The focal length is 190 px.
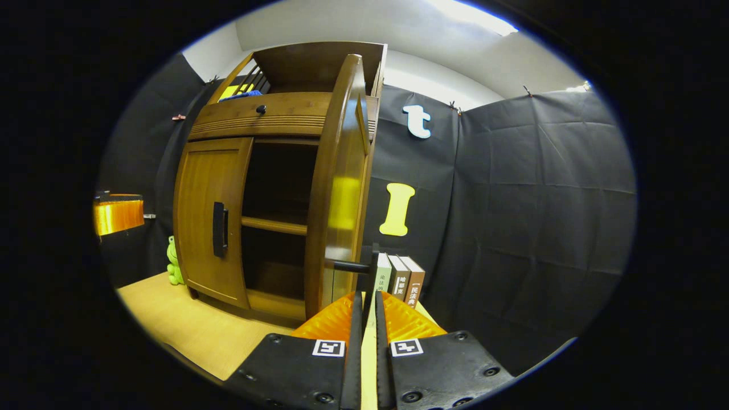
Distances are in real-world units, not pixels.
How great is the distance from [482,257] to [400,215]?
0.544 metres

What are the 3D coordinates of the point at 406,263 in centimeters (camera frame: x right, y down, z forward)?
(13.3, 19.8, 55.6)

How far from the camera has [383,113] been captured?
3.167 ft

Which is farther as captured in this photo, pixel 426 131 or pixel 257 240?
pixel 426 131

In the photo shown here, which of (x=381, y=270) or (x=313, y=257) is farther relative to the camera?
(x=381, y=270)

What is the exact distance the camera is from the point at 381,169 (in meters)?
0.995

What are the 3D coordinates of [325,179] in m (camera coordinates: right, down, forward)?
(-0.033, -0.028, 0.143)

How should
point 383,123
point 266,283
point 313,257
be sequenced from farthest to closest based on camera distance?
point 383,123, point 266,283, point 313,257

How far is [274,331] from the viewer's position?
1.317 ft

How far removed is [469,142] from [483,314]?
3.822 ft

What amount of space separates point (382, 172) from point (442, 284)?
2.915ft

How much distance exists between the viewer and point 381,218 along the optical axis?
1034 mm

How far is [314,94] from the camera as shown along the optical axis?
0.365 meters

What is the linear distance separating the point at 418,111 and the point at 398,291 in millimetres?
1153

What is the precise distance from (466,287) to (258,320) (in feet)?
3.394

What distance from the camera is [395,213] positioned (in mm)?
1041

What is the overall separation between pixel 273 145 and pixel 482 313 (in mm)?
1209

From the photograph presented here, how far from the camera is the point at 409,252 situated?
1.088 metres

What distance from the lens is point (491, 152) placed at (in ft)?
2.663

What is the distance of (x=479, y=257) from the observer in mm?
818

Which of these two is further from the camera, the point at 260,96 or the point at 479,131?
the point at 479,131

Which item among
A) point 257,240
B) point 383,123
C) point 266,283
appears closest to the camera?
point 266,283

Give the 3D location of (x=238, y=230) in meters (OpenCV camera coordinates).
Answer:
(-0.305, 0.058, 0.360)
